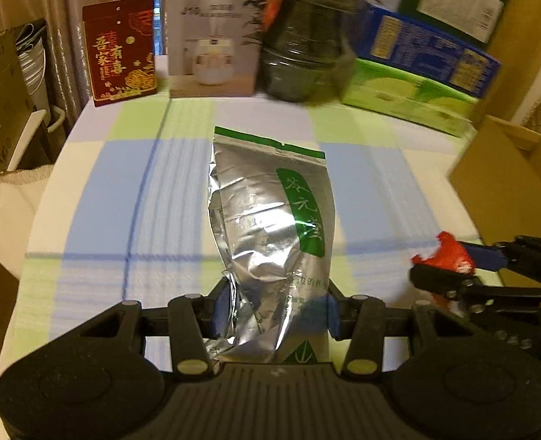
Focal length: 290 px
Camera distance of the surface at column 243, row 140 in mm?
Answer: 167 mm.
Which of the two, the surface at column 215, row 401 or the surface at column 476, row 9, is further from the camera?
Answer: The surface at column 476, row 9.
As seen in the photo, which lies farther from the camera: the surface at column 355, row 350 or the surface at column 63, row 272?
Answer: The surface at column 63, row 272.
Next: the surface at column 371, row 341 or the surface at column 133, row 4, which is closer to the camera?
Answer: The surface at column 371, row 341.
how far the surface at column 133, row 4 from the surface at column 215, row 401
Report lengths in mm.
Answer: 409 mm.
